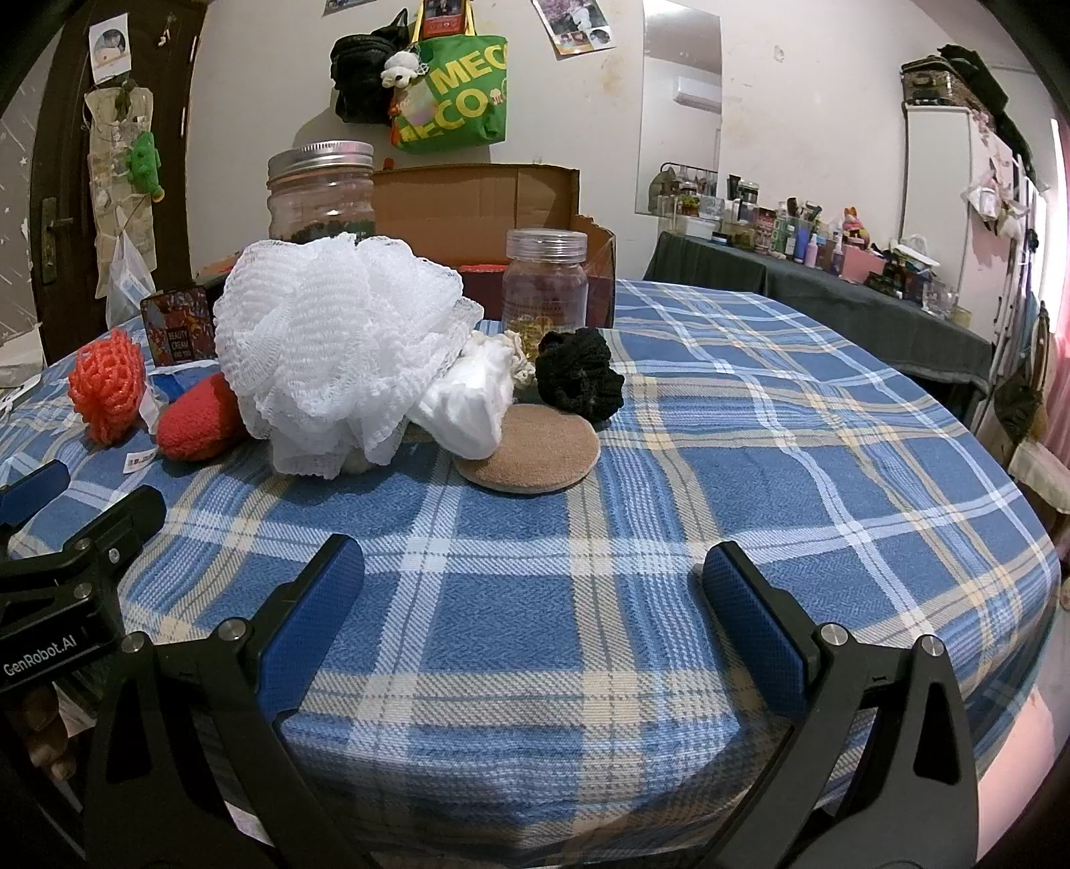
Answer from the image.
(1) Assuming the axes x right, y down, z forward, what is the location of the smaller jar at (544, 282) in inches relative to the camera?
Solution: (0.2, -2.7, 7.5)
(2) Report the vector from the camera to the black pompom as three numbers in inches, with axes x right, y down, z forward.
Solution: (0.7, -0.7, 6.5)
